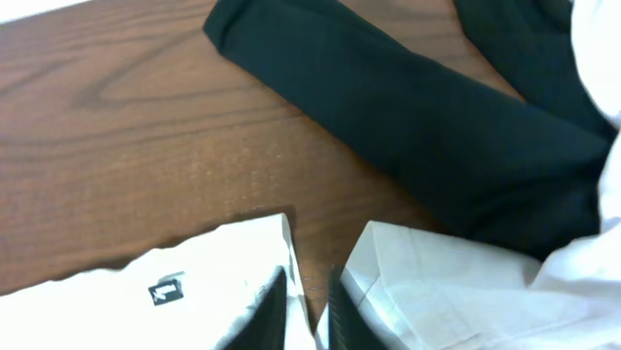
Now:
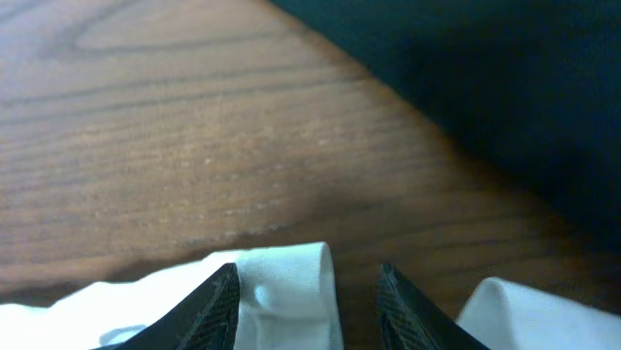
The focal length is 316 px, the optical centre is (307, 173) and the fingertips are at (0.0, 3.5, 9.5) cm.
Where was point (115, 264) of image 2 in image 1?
[157, 242]
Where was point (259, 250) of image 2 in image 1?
[247, 221]
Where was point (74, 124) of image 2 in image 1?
[109, 156]
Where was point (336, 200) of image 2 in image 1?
[289, 190]
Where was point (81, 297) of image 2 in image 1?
[141, 261]
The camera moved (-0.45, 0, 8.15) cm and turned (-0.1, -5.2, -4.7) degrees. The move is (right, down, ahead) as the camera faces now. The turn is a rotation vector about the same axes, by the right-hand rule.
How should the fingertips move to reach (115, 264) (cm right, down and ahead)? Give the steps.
Match in image 1: (157, 242)
Lens distortion: small
Corrected for the turn = (157, 242) rotated by (0.1, 5.2, 4.7) degrees = (186, 228)
Parallax in x = 186 - 115 = 71 px
Pixels from centre = 186 - 307 = -121 px
Depth = (focal length * move right - pixels from centre * move ahead) / parallax = (316 * (-0.45) - (-121) * 8.15) / 71 = (-142.2 - (-986.15)) / 71 = 843.95 / 71 = 11.9 cm
Right of the camera = (x - centre x) * depth / focal length = (115 - 307) * 11.9 / 316 = -7.2 cm
Down from the camera = (y - centre y) * depth / focal length = (264 - 173) * 11.9 / 316 = 3.4 cm
From the fingertips = (right, down, depth) - fingertips = (-7.2, 3.4, 11.9) - (0.0, 3.5, 9.5) = (-7.2, -0.1, 2.4) cm
Between the fingers? no
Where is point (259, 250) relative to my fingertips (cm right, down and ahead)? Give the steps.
Match in image 1: (247, 221)
Lens distortion: small
Corrected for the turn = (247, 221) rotated by (0.1, 5.2, 4.7) degrees = (273, 216)
Parallax in y = 216 - 250 = -34 px
Pixels from centre = 216 - 173 = 43 px
Depth = (focal length * move down - pixels from centre * move ahead) / parallax = (316 * 0 - 43 * 8.15) / (-34) = (0 - 350.45) / (-34) = -350.45 / (-34) = 10.3 cm
Right of the camera = (x - centre x) * depth / focal length = (259 - 307) * 10.3 / 316 = -1.6 cm
Down from the camera = (y - centre y) * depth / focal length = (250 - 173) * 10.3 / 316 = 2.5 cm
From the fingertips = (right, down, depth) - fingertips = (-1.6, 2.5, 10.3) - (0.0, 3.5, 9.5) = (-1.6, -1.0, 0.8) cm
Between the fingers? maybe
